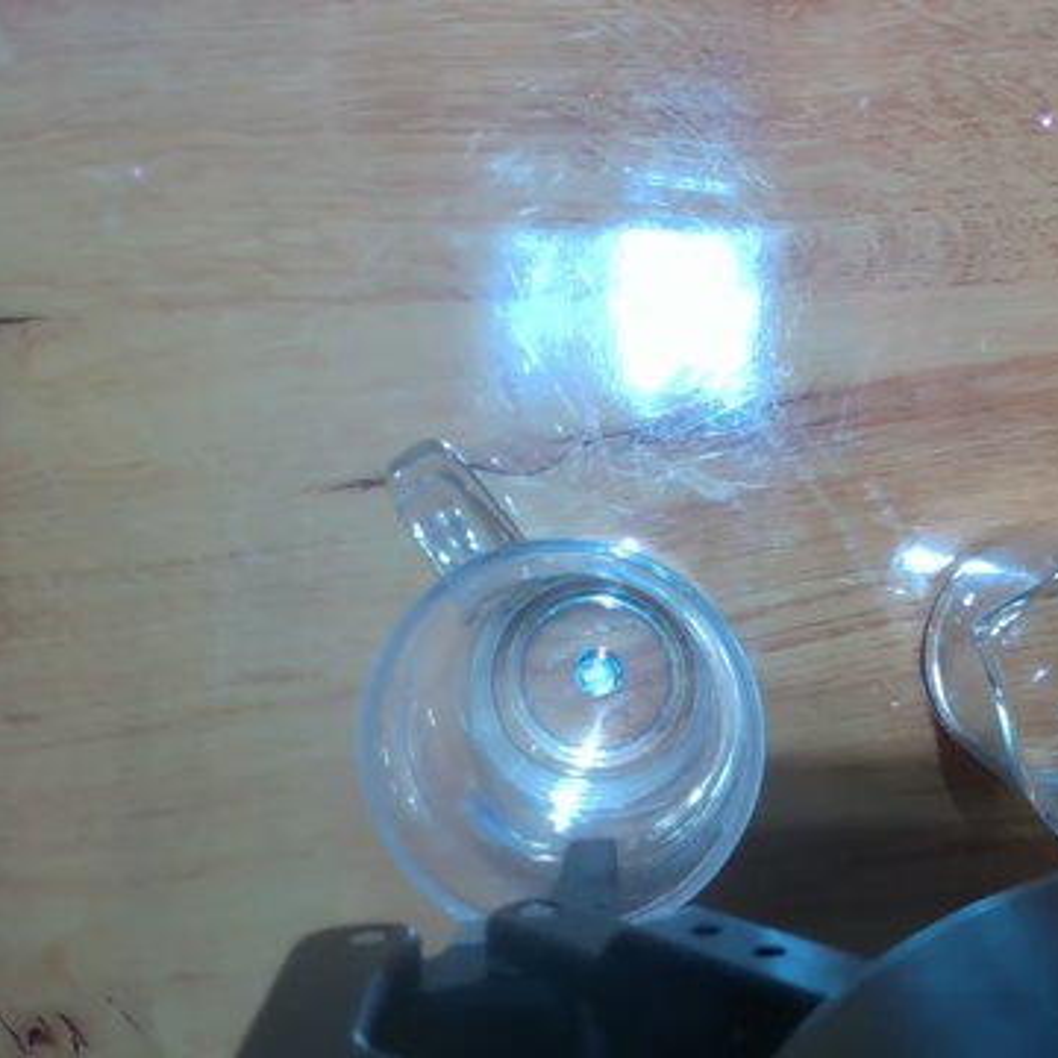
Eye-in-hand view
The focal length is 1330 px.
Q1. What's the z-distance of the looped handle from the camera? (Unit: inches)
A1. 16.7 inches

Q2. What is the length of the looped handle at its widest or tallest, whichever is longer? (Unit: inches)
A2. 1.6 inches

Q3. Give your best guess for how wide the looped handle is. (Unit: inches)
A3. 1.1 inches

